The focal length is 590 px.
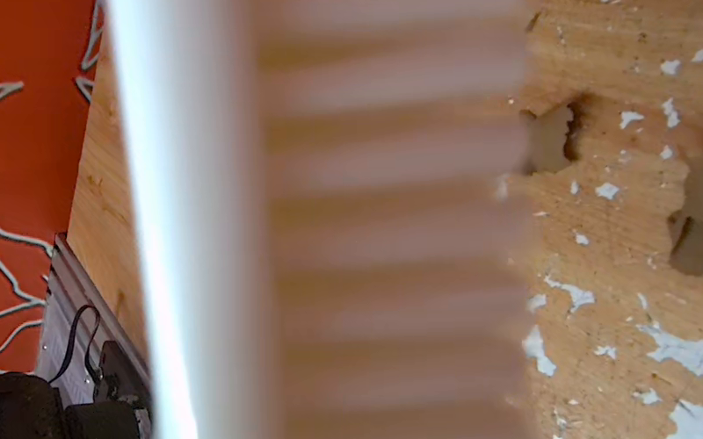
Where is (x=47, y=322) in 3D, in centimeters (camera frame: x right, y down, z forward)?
(-38.0, 12.1, 67.2)

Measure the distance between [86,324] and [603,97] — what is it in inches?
19.96

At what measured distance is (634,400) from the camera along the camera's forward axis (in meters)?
0.230

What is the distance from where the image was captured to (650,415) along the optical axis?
0.226 metres

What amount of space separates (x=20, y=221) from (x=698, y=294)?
63.8 cm

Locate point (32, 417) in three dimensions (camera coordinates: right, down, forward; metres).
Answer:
(-0.226, 0.134, 0.375)

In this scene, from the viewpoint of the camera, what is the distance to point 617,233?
239 mm

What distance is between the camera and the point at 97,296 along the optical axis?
1.847 feet

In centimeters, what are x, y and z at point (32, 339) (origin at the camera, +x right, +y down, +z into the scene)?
(-41.3, 14.6, 69.0)

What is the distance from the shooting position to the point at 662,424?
22.4 centimetres

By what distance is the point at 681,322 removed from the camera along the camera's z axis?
224 millimetres

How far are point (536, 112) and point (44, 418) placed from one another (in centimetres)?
35.2

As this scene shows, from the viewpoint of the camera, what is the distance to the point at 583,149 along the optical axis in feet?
0.816

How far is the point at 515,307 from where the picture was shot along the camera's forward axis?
8.3cm

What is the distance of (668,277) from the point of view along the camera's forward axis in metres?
0.227
